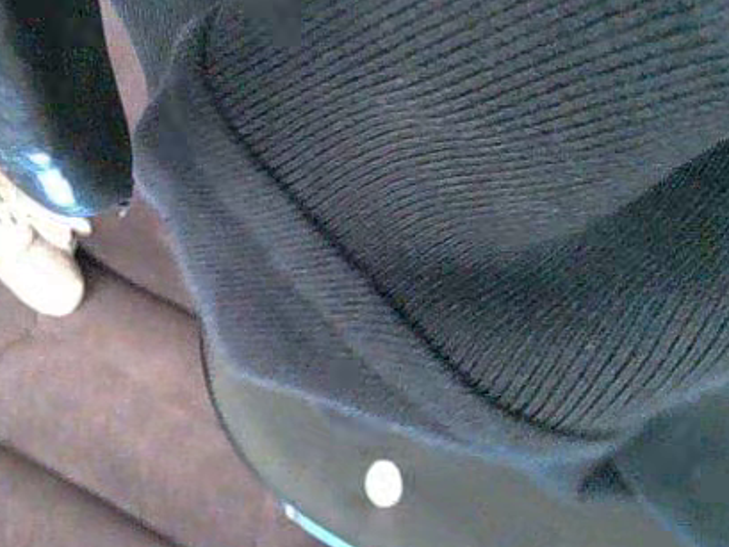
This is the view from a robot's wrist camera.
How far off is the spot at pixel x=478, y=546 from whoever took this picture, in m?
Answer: 0.381 m
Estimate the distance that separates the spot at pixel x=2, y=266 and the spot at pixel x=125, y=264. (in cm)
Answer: 16.5 cm
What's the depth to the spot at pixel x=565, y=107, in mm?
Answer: 65 mm
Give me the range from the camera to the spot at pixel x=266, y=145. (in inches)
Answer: 3.1 in
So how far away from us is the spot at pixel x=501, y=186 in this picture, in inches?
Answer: 2.8 in
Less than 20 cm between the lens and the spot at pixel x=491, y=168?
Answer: Yes
